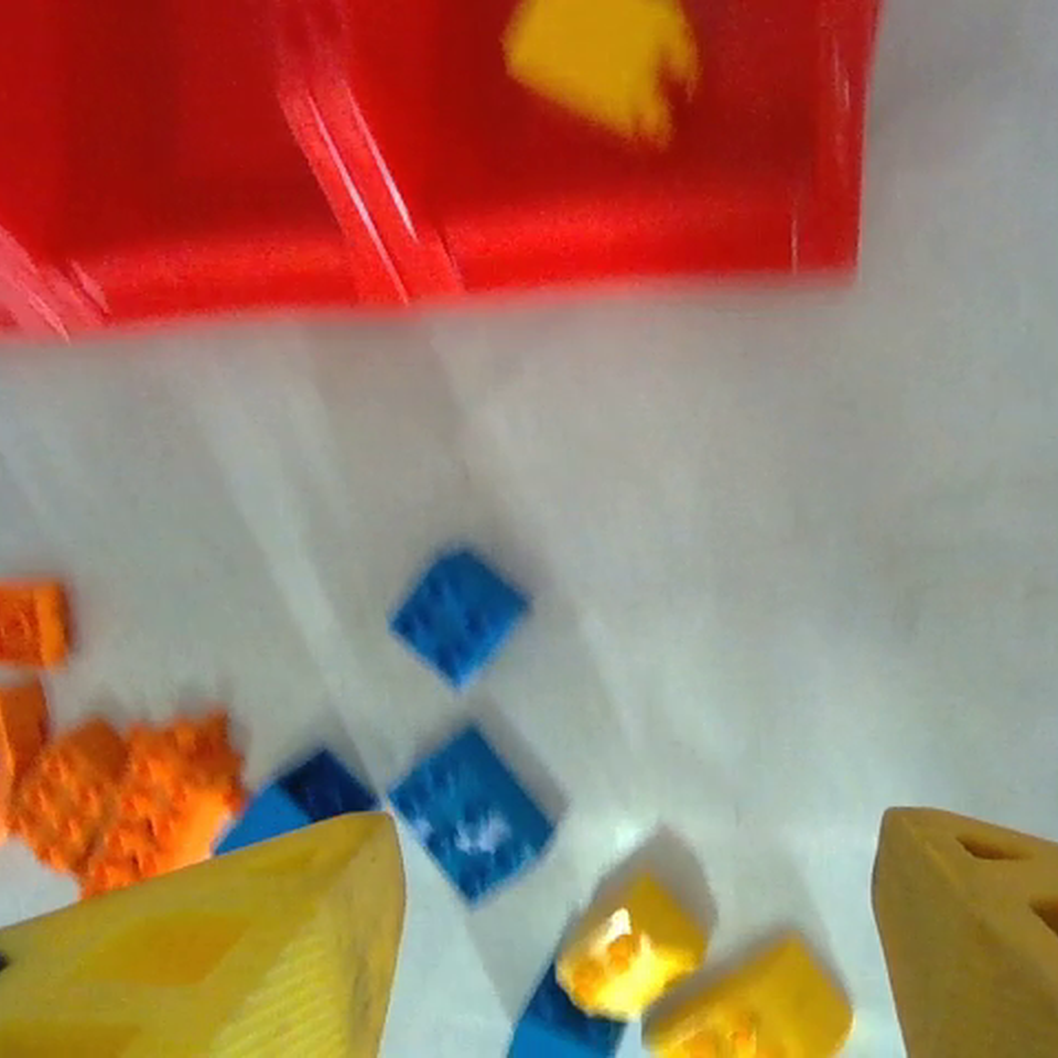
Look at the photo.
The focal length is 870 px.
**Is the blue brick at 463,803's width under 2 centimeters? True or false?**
False.

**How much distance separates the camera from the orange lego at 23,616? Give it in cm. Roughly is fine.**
About 32 centimeters.

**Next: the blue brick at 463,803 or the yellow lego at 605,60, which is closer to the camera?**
The yellow lego.

